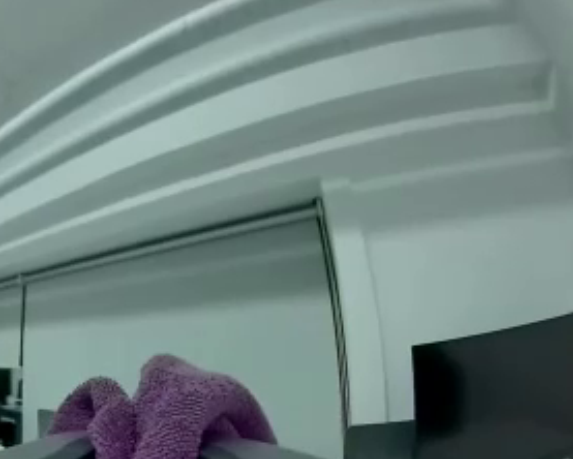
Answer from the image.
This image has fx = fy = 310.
i need the depth for the surface at (36, 79)
Answer: 5.5 ft
Find the distance between the surface at (67, 36) and the camera.
Answer: 5.2 ft
Where along the depth axis is the surface at (162, 296), counting from the camera?
Answer: 4.2 ft
Depth estimate for the surface at (112, 48), please.
Answer: 5.3 ft
Tell me how far it is between the surface at (36, 79) and the surface at (162, 296).
Answer: 6.3 ft
what's the real distance the surface at (118, 164) to the surface at (152, 125)
Answer: 0.7 ft
I want to know how far the surface at (152, 125) is from the camera.
Answer: 4.0 ft
Depth to the surface at (118, 164), please.
Answer: 3.9 ft
